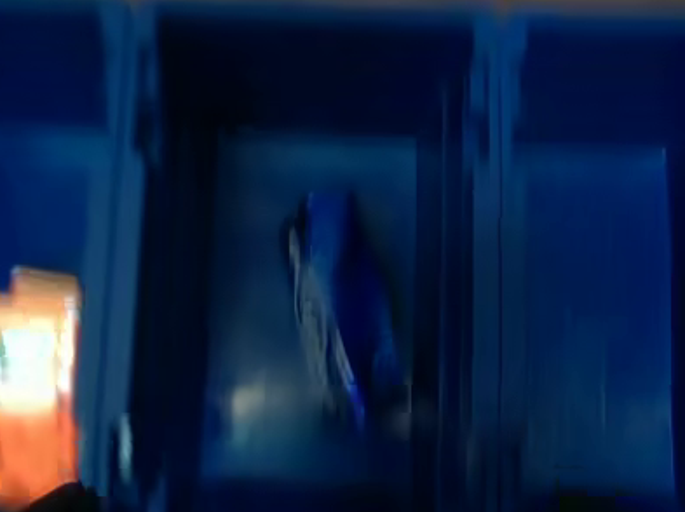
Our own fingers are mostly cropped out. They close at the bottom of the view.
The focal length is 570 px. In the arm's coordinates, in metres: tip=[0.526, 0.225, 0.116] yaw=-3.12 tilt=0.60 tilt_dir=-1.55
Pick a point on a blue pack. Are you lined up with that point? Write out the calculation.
Blue pack: at (345, 324)
Going straight down, the gripper lands at: (334, 426)
Error right in the picture ≈ 0.003 m
Error up in the picture ≈ 0.037 m
Picture right, in the arm's axes = (cos(yaw), sin(yaw)) = (cos(-3.12), sin(-3.12)) = (-1.000, -0.022)
Picture up, in the arm's axes = (-sin(yaw), cos(yaw)) = (0.022, -1.000)
Move = error right * picture right + error up * picture up = 0.003 * (-1.000, -0.022) + 0.037 * (0.022, -1.000) = (-0.002, -0.037) m
Goal = tip + move = (0.526, 0.225) + (-0.002, -0.037) = (0.524, 0.188) m
Distance to move = sqrt((-0.002)^2 + (-0.037)^2) = 0.037 m
Lined up (within 0.02 m)? 0.037 >= 0.02, so no
